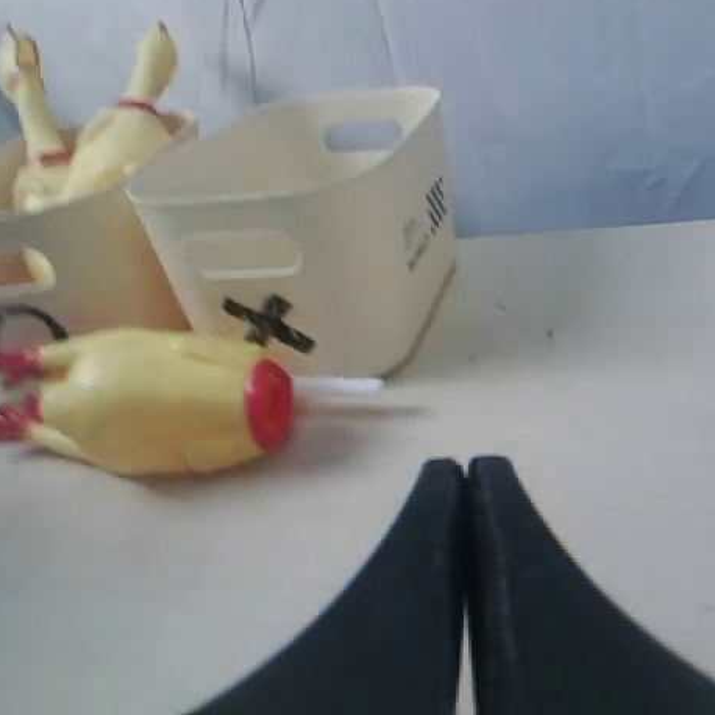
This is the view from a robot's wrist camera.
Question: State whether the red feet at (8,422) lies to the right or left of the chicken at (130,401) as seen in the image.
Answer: Left

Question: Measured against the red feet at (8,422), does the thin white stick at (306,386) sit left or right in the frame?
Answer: Right

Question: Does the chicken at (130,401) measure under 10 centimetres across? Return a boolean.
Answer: True

